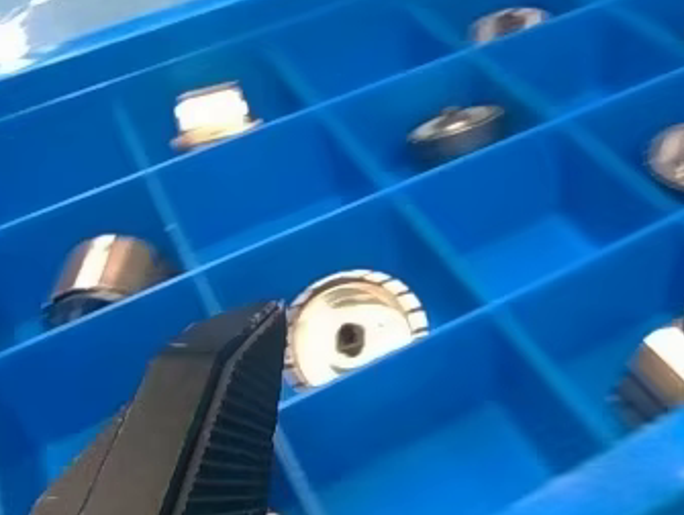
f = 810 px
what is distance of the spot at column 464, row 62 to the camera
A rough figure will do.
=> ~0.26 meters
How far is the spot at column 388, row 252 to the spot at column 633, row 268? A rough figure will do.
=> ~0.07 meters
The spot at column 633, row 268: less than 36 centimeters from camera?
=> Yes
